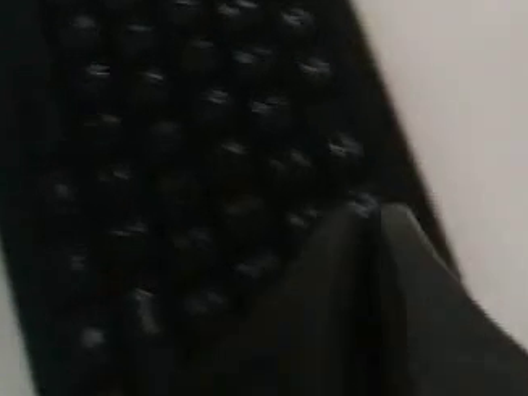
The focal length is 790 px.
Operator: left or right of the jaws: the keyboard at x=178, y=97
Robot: Pretty sure it's left.
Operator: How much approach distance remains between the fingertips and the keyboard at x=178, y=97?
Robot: Roughly 152 millimeters ahead of the tips.
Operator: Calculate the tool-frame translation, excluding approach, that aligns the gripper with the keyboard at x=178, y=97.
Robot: The gripper should go 59 millimeters to the left and 25 millimeters down.
